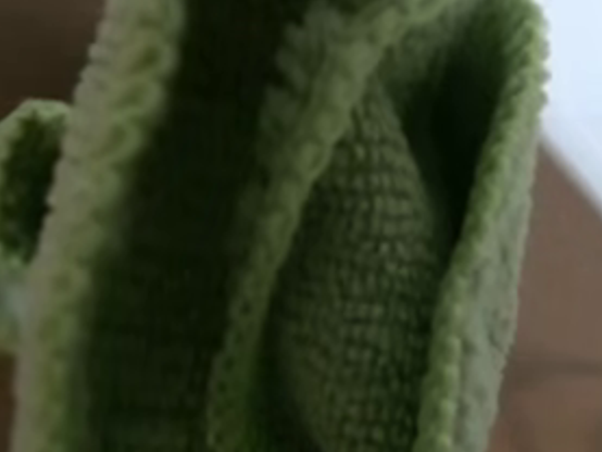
the surface at (179, 11) z distance from camera: 71 mm
the surface at (585, 133) camera depth: 325 mm
distance from the surface at (88, 198) to the surface at (127, 209): 4 mm
range to the surface at (209, 246): 81 mm
